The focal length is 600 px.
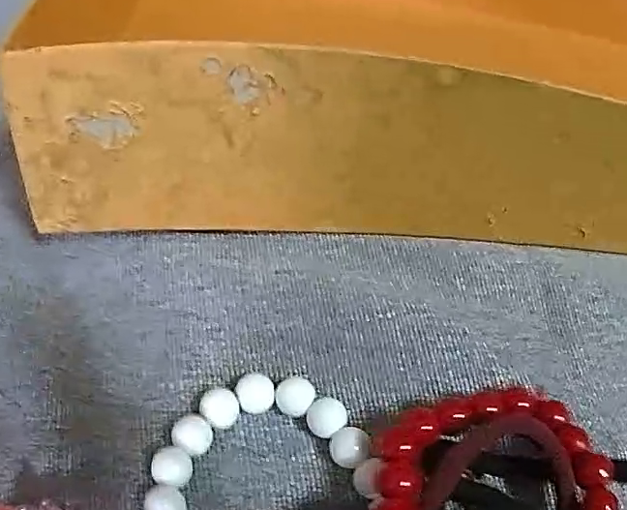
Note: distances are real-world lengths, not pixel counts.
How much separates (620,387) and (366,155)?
99mm

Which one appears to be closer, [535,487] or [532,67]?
[535,487]

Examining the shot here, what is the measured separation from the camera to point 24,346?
14.6 centimetres

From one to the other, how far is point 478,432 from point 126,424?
3.26 inches

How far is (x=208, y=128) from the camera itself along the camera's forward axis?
0.484 ft

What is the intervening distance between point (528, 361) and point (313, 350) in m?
0.061

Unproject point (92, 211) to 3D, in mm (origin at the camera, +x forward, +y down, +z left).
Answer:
(164, -14, 64)

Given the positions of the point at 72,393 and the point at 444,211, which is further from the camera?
the point at 444,211

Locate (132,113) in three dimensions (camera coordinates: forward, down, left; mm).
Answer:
(142, -36, 46)

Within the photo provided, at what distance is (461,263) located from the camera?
178 mm

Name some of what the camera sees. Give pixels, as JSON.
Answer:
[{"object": "red bead bracelet", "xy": [506, 410]}, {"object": "white bead bracelet", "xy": [172, 478]}]

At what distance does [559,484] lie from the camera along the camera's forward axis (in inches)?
4.54

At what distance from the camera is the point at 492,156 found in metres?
0.158

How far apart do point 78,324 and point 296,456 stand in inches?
2.75

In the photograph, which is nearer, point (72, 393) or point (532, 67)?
point (72, 393)

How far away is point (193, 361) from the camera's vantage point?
0.148 metres

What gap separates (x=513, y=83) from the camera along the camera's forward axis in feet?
0.460

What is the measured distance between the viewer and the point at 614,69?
0.308 metres
